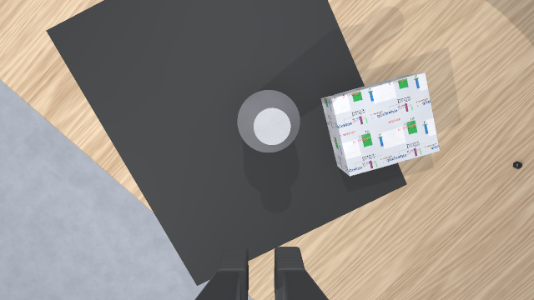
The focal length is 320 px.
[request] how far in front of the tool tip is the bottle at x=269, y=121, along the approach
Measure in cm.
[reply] 14.7 cm
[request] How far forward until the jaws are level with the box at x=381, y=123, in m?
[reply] 0.270 m
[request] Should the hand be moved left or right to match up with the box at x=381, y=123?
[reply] right
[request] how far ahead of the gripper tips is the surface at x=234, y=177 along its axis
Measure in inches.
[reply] 12.8 in
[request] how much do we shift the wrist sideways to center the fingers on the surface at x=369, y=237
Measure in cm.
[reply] 15.9 cm to the right
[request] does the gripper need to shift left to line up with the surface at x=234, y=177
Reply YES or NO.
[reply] YES
